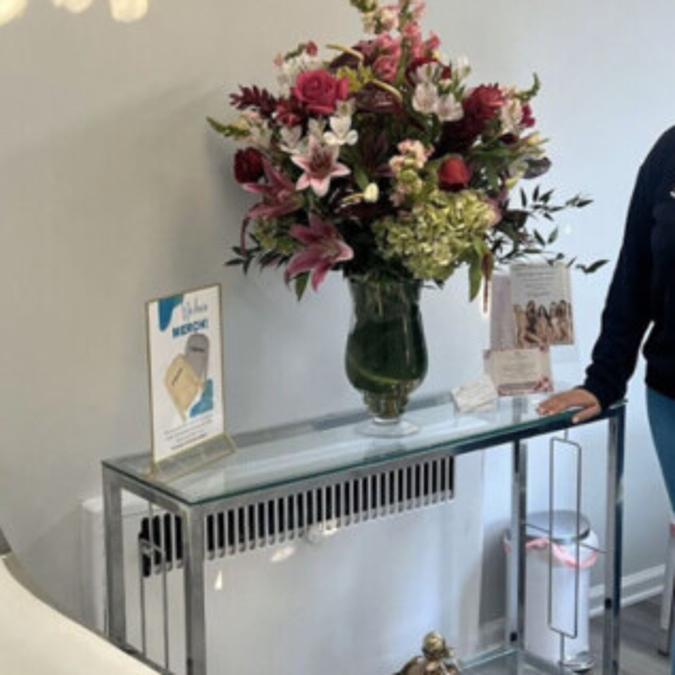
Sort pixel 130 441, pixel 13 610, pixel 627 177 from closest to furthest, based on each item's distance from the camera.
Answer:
pixel 13 610
pixel 130 441
pixel 627 177

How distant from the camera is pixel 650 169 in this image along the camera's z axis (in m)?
2.86

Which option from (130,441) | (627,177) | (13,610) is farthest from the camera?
(627,177)

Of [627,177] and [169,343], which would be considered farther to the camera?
[627,177]

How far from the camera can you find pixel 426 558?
3253 millimetres

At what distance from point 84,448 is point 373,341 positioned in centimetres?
59

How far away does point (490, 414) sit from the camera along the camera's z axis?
2.91m

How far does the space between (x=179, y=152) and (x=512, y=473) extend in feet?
3.83

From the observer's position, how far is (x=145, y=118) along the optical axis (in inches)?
108

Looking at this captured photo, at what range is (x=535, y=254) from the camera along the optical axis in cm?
295

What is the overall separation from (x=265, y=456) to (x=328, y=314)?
0.52 m

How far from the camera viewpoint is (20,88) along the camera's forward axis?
258 centimetres

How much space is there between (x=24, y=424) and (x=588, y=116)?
1.58m

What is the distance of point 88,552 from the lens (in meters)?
2.76

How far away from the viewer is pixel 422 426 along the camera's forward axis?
2.84 metres

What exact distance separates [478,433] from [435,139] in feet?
1.89

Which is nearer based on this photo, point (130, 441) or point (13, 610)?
point (13, 610)

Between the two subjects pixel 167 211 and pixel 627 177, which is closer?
pixel 167 211

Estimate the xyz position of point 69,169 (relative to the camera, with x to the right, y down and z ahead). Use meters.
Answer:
(-0.49, -0.31, 2.66)

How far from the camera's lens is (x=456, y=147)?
2643 mm

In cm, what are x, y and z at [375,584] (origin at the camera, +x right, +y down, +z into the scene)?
(8, 54, 316)

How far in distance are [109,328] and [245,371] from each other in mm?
334

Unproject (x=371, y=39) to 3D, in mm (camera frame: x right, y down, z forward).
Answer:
(61, -537, 2641)
